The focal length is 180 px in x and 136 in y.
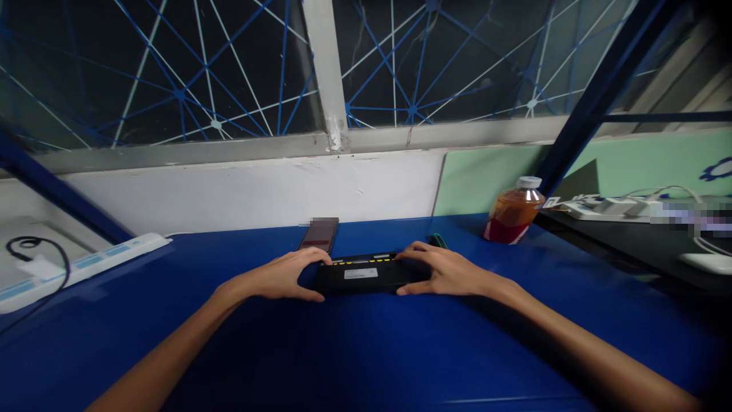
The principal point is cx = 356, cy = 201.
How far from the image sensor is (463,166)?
41.2 centimetres

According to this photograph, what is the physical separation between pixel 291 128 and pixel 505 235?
1.865 feet

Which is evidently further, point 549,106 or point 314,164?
point 549,106

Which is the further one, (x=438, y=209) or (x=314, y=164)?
(x=438, y=209)

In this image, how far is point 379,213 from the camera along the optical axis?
0.51 metres

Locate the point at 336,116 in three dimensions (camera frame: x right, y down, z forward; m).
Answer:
(-0.046, -0.256, 0.401)

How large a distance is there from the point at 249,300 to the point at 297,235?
0.686 ft

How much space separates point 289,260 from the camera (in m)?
0.26

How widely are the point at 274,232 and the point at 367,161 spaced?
0.33 metres

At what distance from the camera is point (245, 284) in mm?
221

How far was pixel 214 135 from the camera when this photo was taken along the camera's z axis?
0.43 meters

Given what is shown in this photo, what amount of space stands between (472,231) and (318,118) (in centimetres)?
52.9

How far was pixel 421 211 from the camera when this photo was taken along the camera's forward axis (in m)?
0.51

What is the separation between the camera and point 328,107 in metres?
0.39

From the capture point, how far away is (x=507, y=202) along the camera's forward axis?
33.0 cm

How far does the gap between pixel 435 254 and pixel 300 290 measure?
0.683 feet

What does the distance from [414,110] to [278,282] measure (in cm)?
55.5

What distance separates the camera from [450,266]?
24.4 centimetres

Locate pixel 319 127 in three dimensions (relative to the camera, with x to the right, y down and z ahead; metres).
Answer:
(-0.090, -0.239, 0.428)

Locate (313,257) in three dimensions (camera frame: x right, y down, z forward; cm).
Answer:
(-6.9, 11.8, 28.5)
